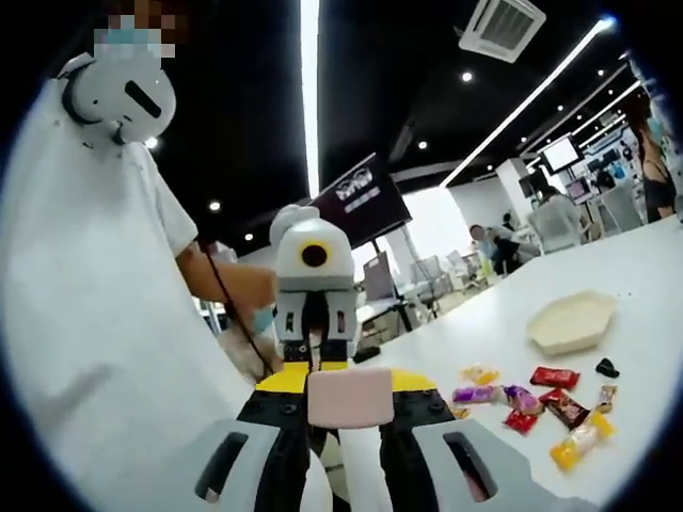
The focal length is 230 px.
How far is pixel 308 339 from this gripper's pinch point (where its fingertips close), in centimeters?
7.3

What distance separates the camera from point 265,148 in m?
2.501

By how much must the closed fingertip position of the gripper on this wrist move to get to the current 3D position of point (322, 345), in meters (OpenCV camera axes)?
(-0.030, 0.013, 0.053)

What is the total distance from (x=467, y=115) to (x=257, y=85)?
327.9cm

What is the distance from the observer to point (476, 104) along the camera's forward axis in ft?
8.137

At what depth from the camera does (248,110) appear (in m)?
1.823

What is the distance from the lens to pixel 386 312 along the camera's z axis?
968mm

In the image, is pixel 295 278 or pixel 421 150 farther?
pixel 421 150

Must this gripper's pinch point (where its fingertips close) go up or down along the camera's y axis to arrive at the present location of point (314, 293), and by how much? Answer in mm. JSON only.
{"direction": "up", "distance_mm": 26}

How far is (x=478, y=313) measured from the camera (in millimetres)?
660

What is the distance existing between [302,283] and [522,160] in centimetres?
686.7

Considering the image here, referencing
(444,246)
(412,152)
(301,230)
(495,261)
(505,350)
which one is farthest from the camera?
(444,246)

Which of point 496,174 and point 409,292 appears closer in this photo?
point 409,292

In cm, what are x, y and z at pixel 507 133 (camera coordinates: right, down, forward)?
(365.7, -294.9, 347.3)

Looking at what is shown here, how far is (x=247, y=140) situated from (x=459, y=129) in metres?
3.521

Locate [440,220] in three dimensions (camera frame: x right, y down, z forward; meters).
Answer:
(2.329, -1.082, 5.148)

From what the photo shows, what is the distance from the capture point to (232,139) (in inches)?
83.54

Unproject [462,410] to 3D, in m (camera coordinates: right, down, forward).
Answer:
(0.176, 0.219, 0.253)

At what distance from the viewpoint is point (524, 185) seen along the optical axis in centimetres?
279.8

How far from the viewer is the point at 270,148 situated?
253.7 centimetres

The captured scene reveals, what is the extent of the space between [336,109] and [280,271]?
2834 millimetres

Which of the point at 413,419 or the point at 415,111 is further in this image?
the point at 415,111

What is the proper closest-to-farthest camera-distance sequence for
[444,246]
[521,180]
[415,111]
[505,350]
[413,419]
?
[413,419] < [505,350] < [415,111] < [521,180] < [444,246]

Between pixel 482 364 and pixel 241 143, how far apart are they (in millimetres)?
2950

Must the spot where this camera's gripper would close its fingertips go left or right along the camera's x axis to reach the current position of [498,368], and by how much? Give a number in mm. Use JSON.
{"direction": "right", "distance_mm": 270}

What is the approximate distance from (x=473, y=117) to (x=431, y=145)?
102.5 cm

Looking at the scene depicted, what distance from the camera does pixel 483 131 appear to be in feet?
10.756
